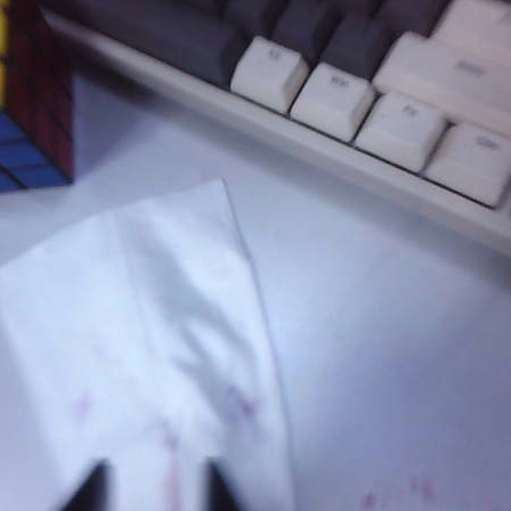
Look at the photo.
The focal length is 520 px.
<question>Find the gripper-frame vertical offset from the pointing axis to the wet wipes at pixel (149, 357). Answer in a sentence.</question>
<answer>For the arm to point straight at the wet wipes at pixel (149, 357), its up/down shift in the gripper's own frame is 50 millimeters down.</answer>
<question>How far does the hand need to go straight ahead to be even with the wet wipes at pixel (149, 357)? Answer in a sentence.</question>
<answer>For the fingertips to be even with the wet wipes at pixel (149, 357), the arm must advance 86 millimeters.</answer>
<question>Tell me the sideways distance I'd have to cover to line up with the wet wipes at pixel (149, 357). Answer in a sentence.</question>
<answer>The off-center distance of the wet wipes at pixel (149, 357) from the gripper centerline is 14 millimeters left.</answer>
